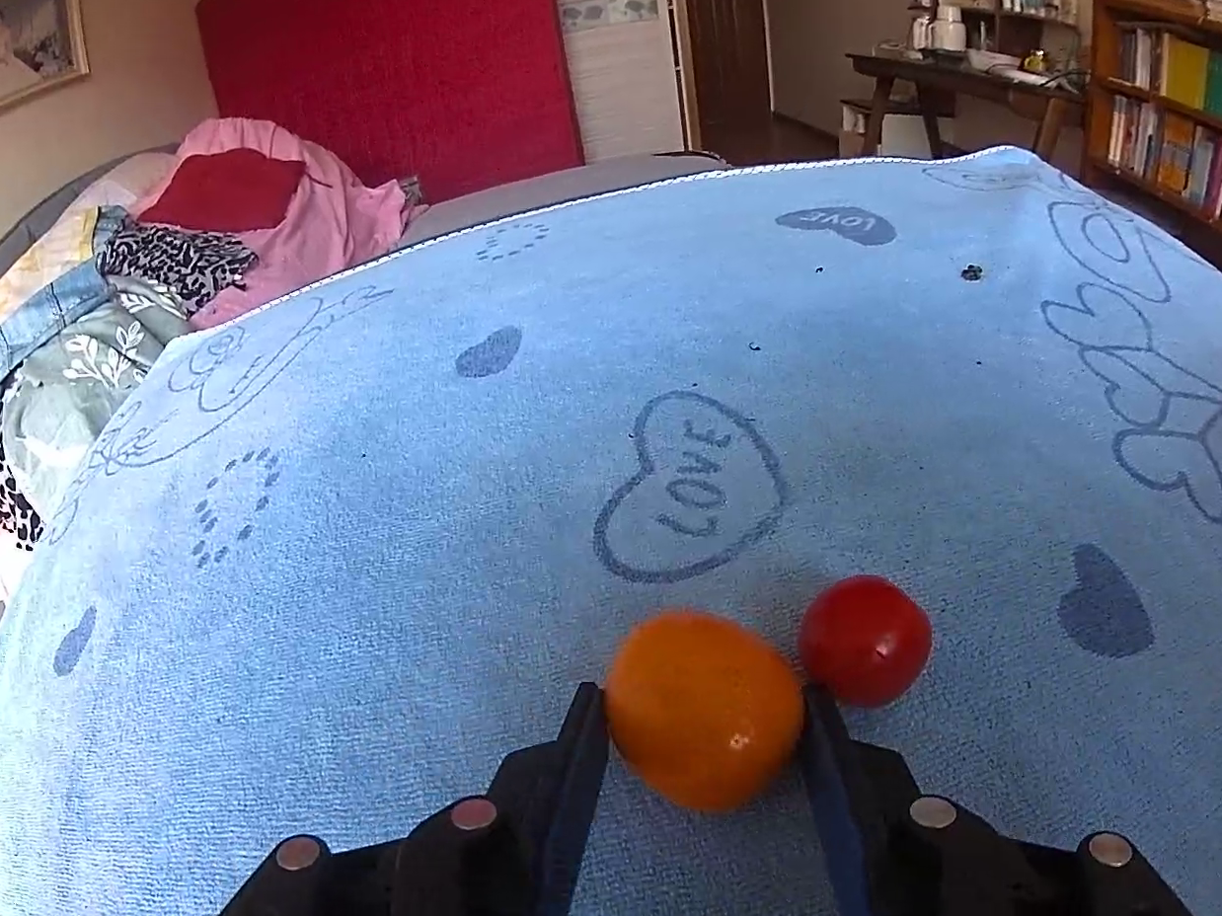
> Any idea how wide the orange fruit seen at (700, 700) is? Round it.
Around 4 cm, I'd say.
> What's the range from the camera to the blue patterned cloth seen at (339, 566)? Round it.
Around 17 cm.
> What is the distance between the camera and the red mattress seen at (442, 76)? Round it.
The red mattress seen at (442, 76) sits about 195 cm away.
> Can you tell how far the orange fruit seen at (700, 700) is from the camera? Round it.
That's 10 cm.
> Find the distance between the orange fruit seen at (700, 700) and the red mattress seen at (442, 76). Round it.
Just about 306 cm.
